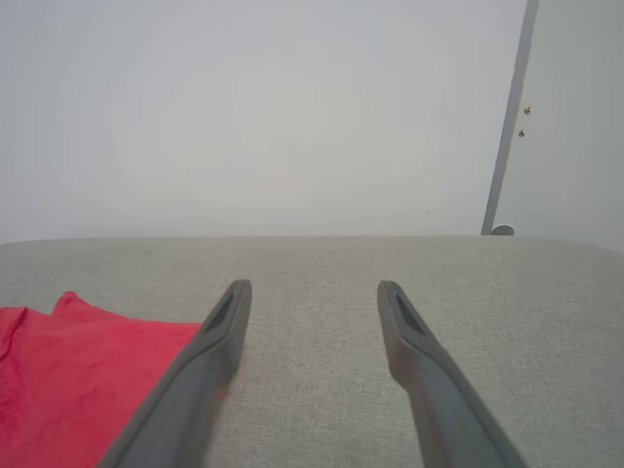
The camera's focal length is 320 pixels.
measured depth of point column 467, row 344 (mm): 262
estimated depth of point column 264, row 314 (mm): 307
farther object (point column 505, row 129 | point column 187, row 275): point column 505, row 129
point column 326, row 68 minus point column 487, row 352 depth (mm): 241
